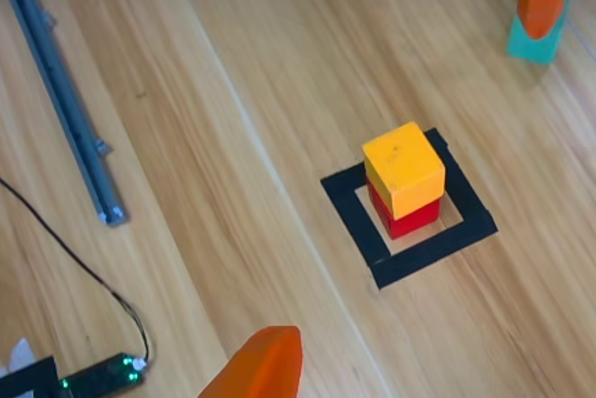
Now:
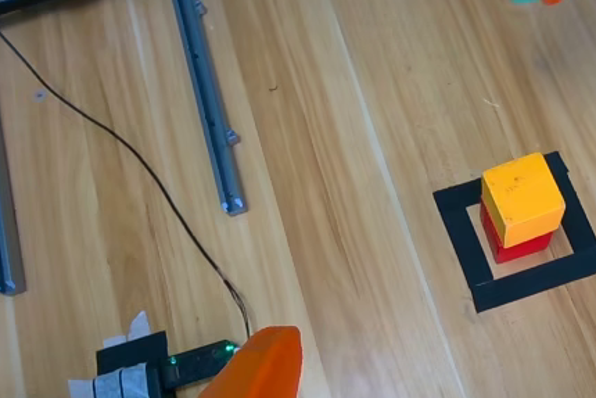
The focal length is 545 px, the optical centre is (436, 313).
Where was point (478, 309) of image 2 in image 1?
[380, 286]
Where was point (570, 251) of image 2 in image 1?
[460, 219]
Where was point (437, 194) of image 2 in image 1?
[324, 181]
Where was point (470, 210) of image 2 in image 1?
[359, 192]
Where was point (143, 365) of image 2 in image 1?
[30, 393]
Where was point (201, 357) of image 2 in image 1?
[97, 375]
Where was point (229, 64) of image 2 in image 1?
[89, 74]
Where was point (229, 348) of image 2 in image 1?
[127, 361]
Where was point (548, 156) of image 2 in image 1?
[426, 131]
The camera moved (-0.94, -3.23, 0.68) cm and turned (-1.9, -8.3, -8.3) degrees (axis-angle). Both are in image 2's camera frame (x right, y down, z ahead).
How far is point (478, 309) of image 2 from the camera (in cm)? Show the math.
Same point in image 1: (380, 286)
Lens distortion: small
With the camera's turn undone = (380, 286) rotated by (1.9, 8.3, 8.3) degrees = (465, 266)
Shift in y = 266 − 309 = -43 px
Pixels from centre = 266 − 313 = -47 px
Depth = (focal length × move down − pixels from centre × move ahead) / shift = (545 × (-3.23) − (-47) × 0.68) / (-43) = (-1760.35 − (-31.96)) / (-43) = -1728.39 / (-43) = 40.2 cm
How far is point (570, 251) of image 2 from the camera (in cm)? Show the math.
Same point in image 1: (460, 219)
Lens distortion: small
With the camera's turn undone = (460, 219) rotated by (1.9, 8.3, 8.3) degrees = (555, 209)
Shift in y = 209 − 251 = -42 px
Pixels from centre = 209 − 313 = -104 px
Depth = (focal length × move down − pixels from centre × move ahead) / shift = (545 × (-3.23) − (-104) × 0.68) / (-42) = (-1760.35 − (-70.72)) / (-42) = -1689.63 / (-42) = 40.2 cm
